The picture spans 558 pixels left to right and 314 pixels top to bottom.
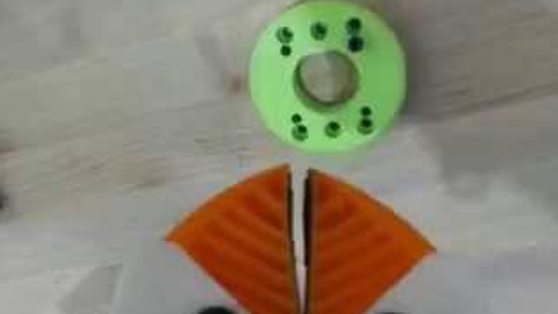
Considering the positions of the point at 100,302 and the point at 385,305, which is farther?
the point at 100,302

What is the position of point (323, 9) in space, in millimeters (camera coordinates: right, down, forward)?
(24, -80, 352)

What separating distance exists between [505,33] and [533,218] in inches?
4.53

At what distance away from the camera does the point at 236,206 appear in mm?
163

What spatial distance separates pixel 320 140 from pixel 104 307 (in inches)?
8.38

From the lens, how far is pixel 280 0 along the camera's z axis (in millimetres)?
374

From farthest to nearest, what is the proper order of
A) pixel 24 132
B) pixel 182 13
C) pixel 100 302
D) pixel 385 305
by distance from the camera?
1. pixel 100 302
2. pixel 24 132
3. pixel 182 13
4. pixel 385 305

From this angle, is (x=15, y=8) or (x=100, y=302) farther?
(x=100, y=302)

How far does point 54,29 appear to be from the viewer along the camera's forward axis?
405 millimetres

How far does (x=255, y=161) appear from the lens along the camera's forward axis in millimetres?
412

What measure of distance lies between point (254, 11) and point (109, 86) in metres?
0.106

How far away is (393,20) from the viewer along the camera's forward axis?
1.206 feet

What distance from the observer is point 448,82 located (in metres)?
0.374

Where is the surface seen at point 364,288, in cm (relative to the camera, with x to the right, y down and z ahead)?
(1.7, 2.6, 13.0)

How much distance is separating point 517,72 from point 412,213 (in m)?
0.105

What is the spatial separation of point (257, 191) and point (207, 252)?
1.06 inches

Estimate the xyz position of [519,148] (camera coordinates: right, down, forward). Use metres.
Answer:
(0.141, -0.005, 0.380)

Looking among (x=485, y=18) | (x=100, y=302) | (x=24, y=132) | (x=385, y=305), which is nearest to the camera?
(x=385, y=305)

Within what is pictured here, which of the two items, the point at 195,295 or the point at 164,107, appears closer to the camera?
the point at 195,295

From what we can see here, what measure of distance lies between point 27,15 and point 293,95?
0.574ft

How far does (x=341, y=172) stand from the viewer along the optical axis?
0.405 meters

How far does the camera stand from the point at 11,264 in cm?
47.3

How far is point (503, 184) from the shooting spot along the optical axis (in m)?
0.389
